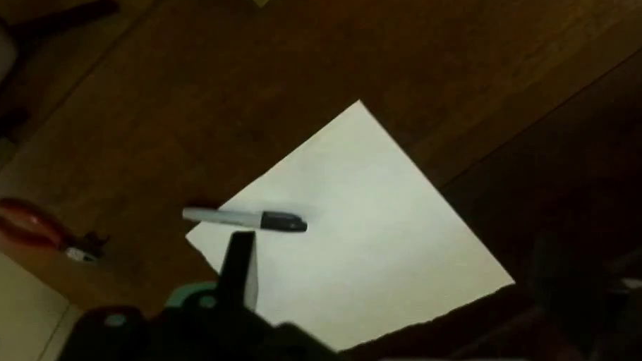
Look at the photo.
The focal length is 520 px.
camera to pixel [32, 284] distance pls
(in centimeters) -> 112.9cm
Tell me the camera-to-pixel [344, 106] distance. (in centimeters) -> 52.3cm
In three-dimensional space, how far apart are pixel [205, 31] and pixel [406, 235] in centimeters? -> 31.0cm
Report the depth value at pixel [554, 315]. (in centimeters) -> 14.9cm
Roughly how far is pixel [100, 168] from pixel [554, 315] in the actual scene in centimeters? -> 50.3cm
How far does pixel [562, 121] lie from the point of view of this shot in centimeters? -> 53.5cm
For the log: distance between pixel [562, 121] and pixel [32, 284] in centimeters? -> 110.8cm
